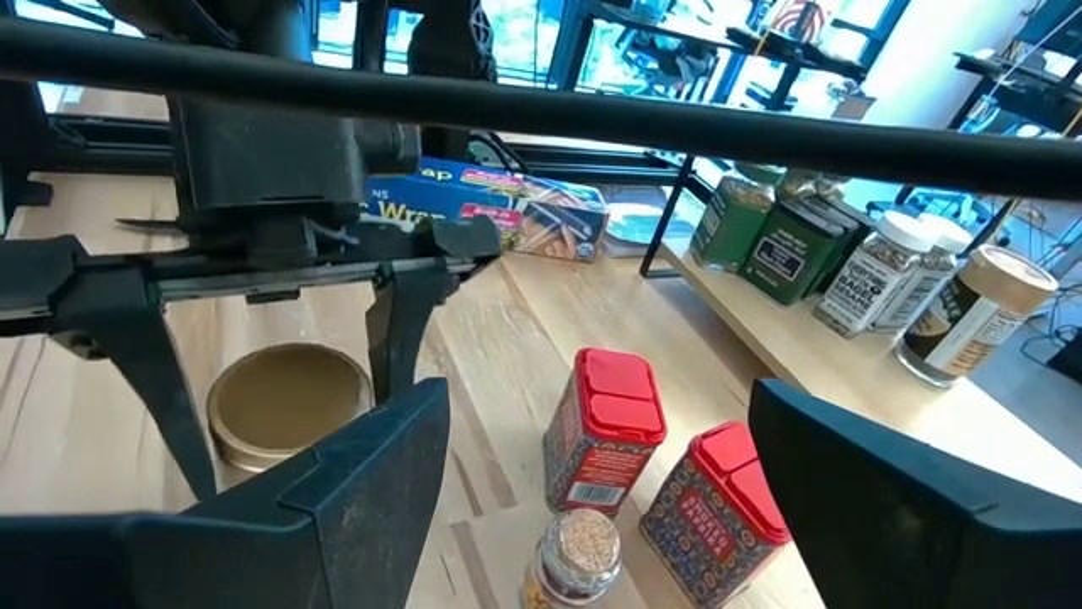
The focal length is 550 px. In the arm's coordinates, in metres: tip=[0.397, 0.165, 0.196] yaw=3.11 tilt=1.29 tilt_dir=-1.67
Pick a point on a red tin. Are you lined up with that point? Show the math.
Red tin: pixel (606, 430)
Spot straight below the gripper: below the picture
Error right in the picture ≈ 0.052 m
Error up in the picture ≈ 0.111 m
Picture right, in the arm's axes = (cos(yaw), sin(yaw)) = (cos(3.11), sin(3.11)) = (-1.000, 0.032)
Picture up, in the arm's axes = (-sin(yaw), cos(yaw)) = (-0.032, -1.000)
Move = error right · picture right + error up · picture up = 0.052 · (-1.000, 0.032) + 0.111 · (-0.032, -1.000) = (-0.056, -0.109) m
Target = tip + move = (0.397, 0.165) + (-0.056, -0.109) = (0.341, 0.056) m
Length of the move = √((-0.056)² + (-0.109)²) = 0.123 m
Lined up (within 0.02 m)? 0.123 ≥ 0.02, so no
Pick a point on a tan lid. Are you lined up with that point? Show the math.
Tan lid: pixel (291, 391)
Spot straight below the gripper: below the picture
Error right in the picture ≈ -0.090 m
Error up in the picture ≈ 0.072 m
Picture right, in the arm's axes = (cos(yaw), sin(yaw)) = (cos(3.11), sin(3.11)) = (-1.000, 0.032)
Picture up, in the arm's axes = (-sin(yaw), cos(yaw)) = (-0.032, -1.000)
Move = error right · picture right + error up · picture up = -0.090 · (-1.000, 0.032) + 0.072 · (-0.032, -1.000) = (0.088, -0.075) m
Target = tip + move = (0.397, 0.165) + (0.088, -0.075) = (0.485, 0.090) m
Length of the move = √(0.088² + (-0.075)²) = 0.116 m
Lined up (within 0.02 m)? 0.116 ≥ 0.02, so no
